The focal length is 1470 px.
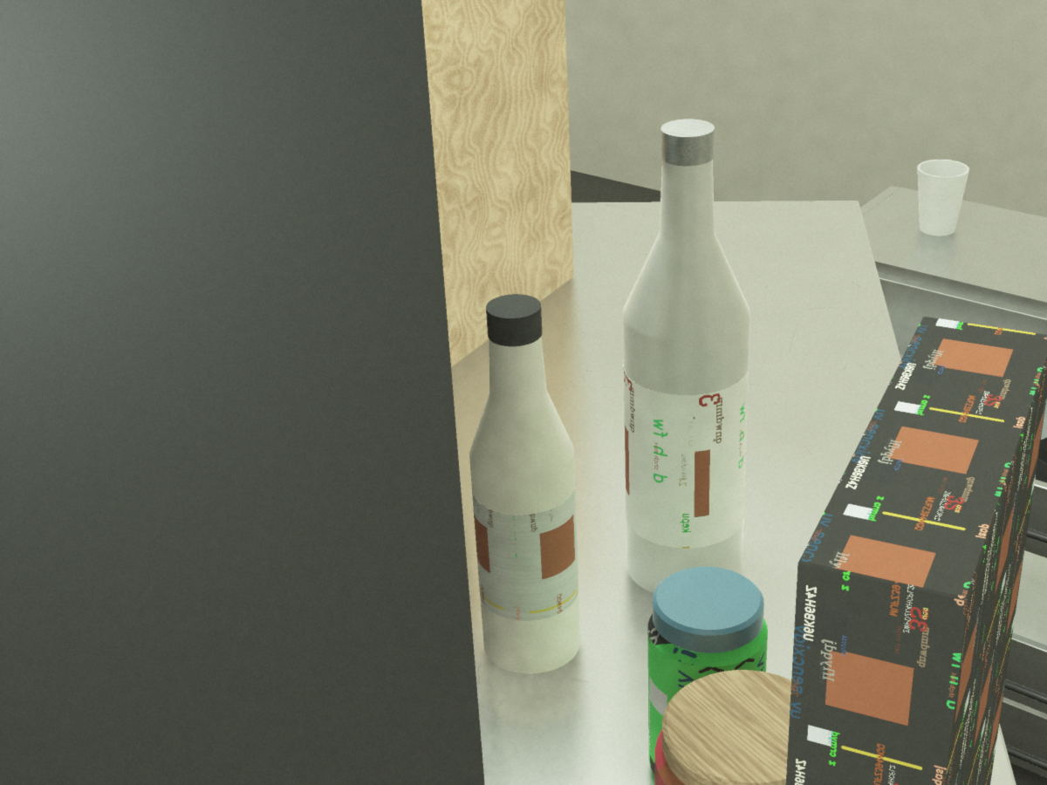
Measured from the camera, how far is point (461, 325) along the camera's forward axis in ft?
4.03

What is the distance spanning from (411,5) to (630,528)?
0.58 meters

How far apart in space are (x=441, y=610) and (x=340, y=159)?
0.17 meters

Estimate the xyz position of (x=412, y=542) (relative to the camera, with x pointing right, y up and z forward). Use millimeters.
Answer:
(-37, -50, 496)

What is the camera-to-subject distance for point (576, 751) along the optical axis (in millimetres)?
826

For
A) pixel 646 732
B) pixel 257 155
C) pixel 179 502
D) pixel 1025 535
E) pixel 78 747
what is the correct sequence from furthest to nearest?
1. pixel 646 732
2. pixel 1025 535
3. pixel 78 747
4. pixel 179 502
5. pixel 257 155

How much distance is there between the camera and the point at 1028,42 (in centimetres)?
302.4

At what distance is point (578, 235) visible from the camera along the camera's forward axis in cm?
146.0

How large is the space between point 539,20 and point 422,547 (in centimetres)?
81.2

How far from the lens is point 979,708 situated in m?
0.59

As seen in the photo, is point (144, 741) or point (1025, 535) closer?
point (144, 741)

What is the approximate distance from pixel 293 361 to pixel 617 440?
67.2 centimetres

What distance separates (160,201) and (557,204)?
0.91 m

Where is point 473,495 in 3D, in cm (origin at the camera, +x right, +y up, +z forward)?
(-2.9, -6.0, 84.9)

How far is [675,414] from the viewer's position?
2.873ft

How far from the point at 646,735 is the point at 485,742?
9.1cm

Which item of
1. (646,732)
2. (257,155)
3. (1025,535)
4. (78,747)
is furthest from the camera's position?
(646,732)

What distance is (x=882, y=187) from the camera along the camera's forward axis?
3373mm

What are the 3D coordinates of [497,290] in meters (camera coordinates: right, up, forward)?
(-0.022, 0.088, 1.265)

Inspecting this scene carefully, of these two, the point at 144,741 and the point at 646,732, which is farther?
the point at 646,732

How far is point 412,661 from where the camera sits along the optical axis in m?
0.52

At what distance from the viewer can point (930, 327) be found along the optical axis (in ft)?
2.07

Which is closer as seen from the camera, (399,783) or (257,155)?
(257,155)
